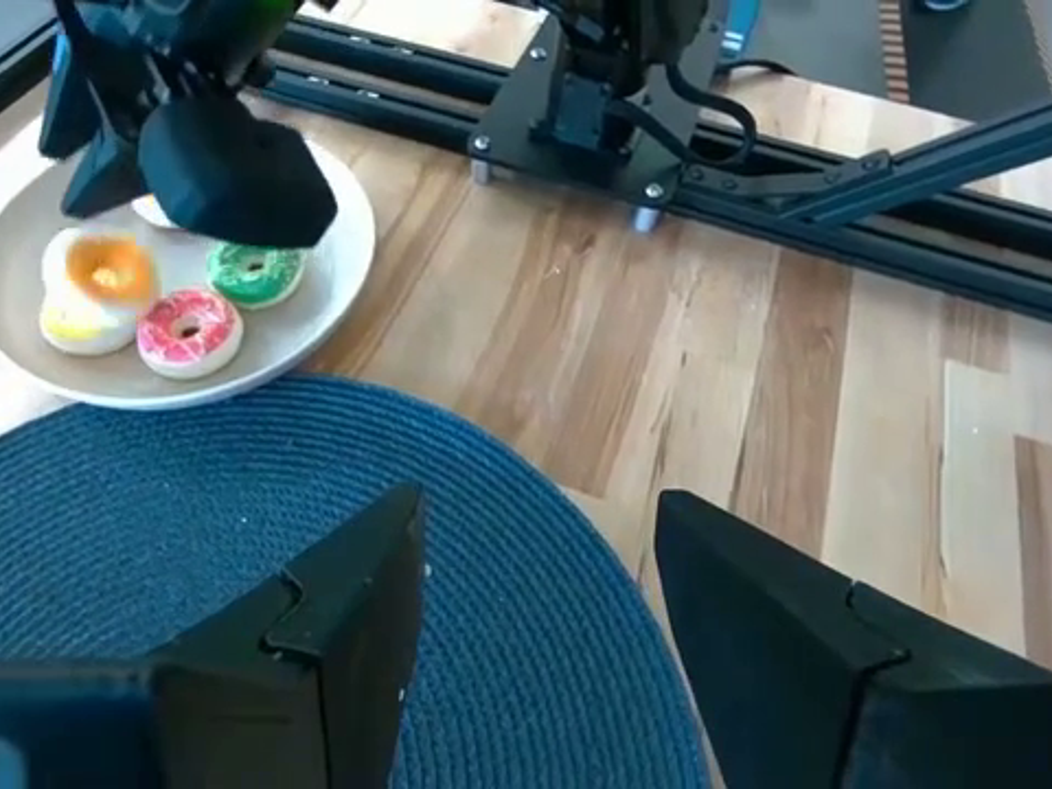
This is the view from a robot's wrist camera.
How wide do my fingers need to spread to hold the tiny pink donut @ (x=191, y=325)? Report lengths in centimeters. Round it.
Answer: about 5 cm
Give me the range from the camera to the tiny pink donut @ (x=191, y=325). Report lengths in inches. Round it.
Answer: about 14 in
